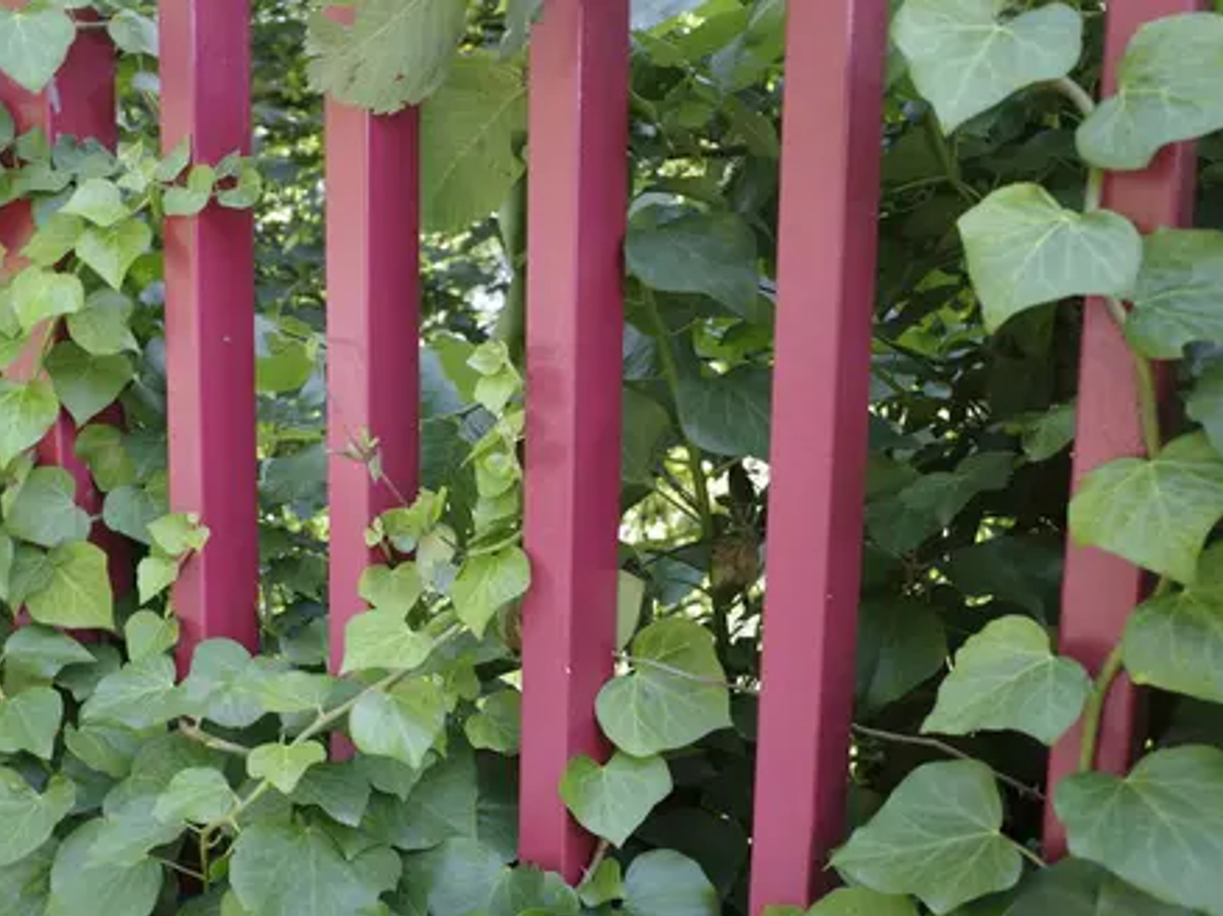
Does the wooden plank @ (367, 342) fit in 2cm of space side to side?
no
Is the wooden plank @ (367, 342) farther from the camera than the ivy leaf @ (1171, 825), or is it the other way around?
the wooden plank
